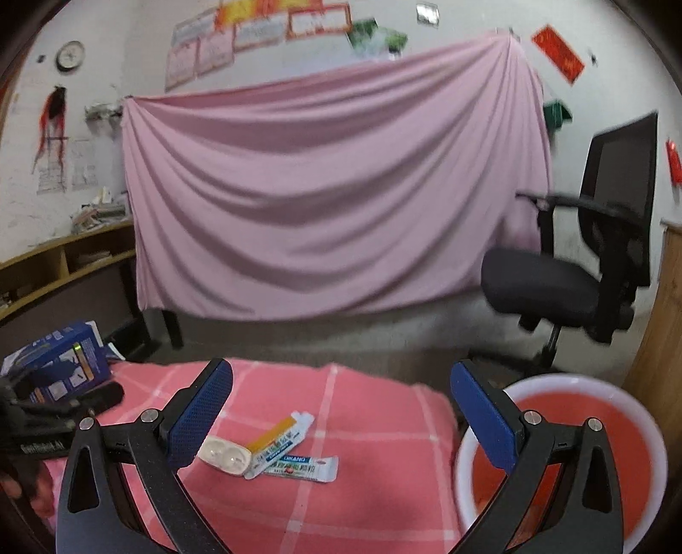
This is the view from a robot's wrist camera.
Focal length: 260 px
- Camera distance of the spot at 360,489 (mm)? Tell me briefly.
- About 147 millimeters.
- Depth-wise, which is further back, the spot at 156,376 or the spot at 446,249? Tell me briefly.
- Farther: the spot at 446,249
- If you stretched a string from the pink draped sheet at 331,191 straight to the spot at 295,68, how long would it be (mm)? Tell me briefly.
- Close to 571 millimeters.
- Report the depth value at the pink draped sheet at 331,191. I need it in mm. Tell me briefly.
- Close to 867 millimeters.
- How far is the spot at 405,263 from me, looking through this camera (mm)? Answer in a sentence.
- Its depth is about 917 millimeters.
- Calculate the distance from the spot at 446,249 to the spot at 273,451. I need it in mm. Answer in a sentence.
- My estimate is 900 millimeters.
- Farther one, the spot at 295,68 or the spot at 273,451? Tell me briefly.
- Probably the spot at 295,68.
